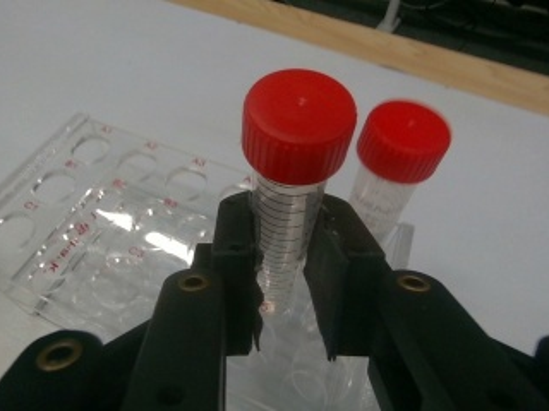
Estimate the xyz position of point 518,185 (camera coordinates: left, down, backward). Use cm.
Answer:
(-16.2, -1.3, -26.1)

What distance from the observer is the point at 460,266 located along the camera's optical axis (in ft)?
0.718

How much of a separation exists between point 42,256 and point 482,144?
28.9 centimetres

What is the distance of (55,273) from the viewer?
4.86 inches

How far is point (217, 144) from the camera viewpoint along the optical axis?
0.263 metres

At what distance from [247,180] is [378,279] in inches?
3.51

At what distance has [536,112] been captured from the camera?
1.024 feet

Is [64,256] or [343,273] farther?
[64,256]

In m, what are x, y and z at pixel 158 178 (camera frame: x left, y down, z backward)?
(0.048, -0.011, -0.152)

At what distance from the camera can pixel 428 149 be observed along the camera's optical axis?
91 mm

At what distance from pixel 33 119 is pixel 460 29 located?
178.8 cm

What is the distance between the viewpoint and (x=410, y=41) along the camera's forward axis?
0.402 metres

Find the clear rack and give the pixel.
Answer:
(79, 232)

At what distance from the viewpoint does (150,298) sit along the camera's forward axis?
122 millimetres

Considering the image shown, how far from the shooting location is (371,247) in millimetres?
78

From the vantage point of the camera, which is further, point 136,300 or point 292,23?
point 292,23

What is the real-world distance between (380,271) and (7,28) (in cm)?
41.9

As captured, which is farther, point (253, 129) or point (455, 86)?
point (455, 86)
